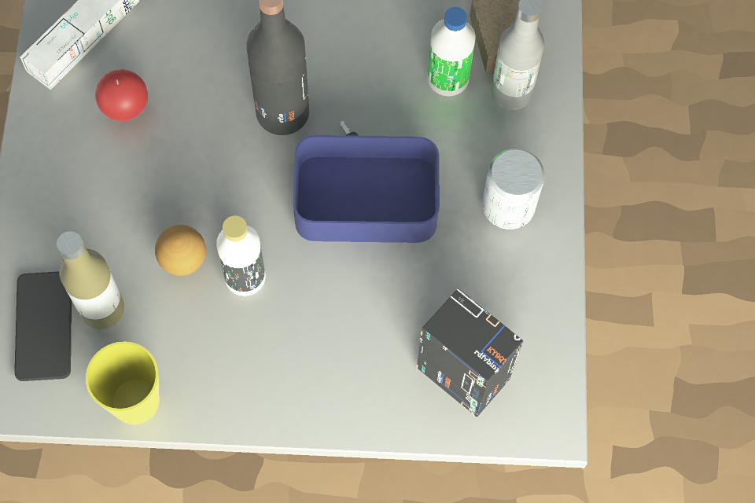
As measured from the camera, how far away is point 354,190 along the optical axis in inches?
76.86

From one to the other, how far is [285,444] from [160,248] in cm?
30.7

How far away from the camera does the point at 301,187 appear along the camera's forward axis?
1.953 metres

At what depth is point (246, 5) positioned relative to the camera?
206.4cm

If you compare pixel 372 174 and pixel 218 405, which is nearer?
pixel 218 405

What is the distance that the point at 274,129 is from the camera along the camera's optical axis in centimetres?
197.1

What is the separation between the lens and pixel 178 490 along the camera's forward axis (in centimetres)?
244.7

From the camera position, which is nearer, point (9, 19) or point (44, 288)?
point (44, 288)

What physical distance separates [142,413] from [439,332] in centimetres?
39.1

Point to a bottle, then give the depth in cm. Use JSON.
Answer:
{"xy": [278, 71], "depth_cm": 181.5}

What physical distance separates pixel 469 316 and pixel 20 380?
60.1 centimetres

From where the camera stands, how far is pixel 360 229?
6.191 feet

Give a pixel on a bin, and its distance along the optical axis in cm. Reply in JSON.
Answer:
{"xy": [366, 189], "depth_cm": 195.3}

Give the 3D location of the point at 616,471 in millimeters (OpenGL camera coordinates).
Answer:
(419, -388, -2470)

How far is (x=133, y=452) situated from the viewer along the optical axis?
8.108ft

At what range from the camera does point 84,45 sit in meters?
2.009

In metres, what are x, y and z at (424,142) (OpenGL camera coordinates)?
(0.064, 0.149, -1.923)

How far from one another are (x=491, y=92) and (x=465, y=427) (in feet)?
1.627
